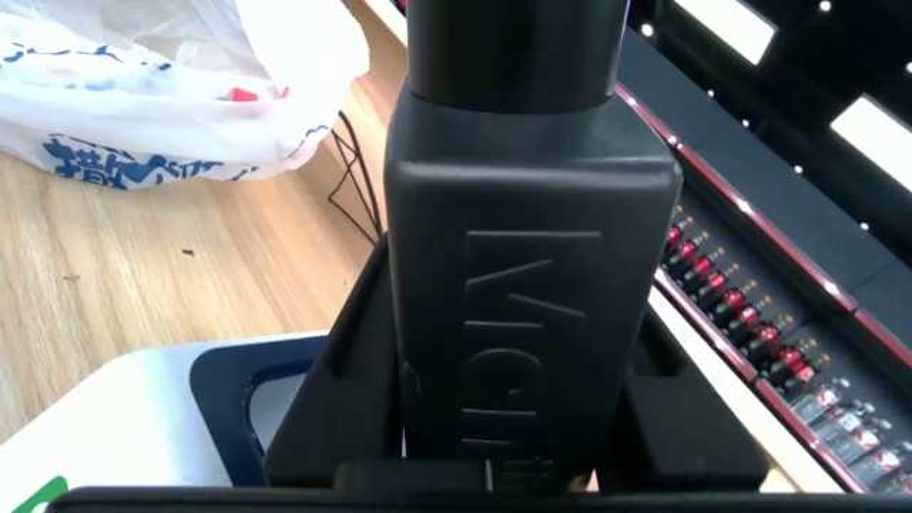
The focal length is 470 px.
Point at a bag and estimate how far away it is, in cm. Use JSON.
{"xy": [163, 91], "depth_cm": 19.0}
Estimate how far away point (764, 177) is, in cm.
190.0
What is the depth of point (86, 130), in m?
0.18
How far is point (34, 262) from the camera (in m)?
0.16
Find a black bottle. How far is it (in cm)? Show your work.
Position in the image: (533, 173)
Opposite edges: (389, 240), (664, 240)
Size in the image = 664 - 389 = 275 px
True size: about 3.5 cm
Depth = focal length * true size / size in the image = 470 * 3.5 / 275 = 6.0 cm
